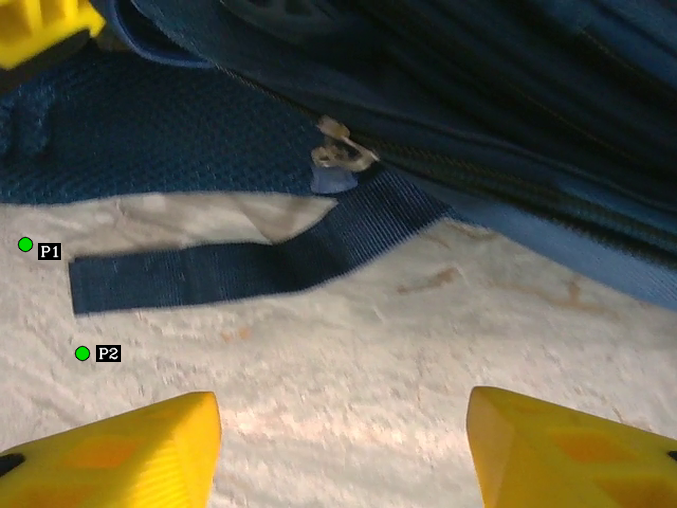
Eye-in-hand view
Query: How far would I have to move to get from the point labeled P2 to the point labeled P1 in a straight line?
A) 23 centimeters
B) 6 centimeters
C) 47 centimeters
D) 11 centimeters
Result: B
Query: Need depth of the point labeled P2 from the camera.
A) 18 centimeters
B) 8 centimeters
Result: A
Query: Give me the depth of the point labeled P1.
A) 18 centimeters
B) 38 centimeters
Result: A
